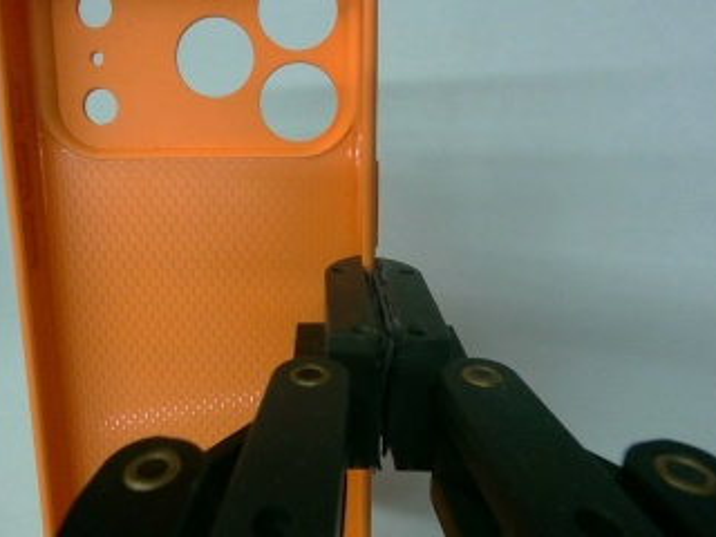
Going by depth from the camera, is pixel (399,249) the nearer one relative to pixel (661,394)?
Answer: no
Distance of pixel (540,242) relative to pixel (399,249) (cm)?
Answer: Just about 5.1 cm.
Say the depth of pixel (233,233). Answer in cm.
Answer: 9.0 cm from the camera.
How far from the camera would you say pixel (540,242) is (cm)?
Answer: Its depth is about 17.6 cm.
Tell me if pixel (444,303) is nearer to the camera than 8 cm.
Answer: no
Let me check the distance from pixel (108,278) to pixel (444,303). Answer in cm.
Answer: Roughly 12.1 cm.
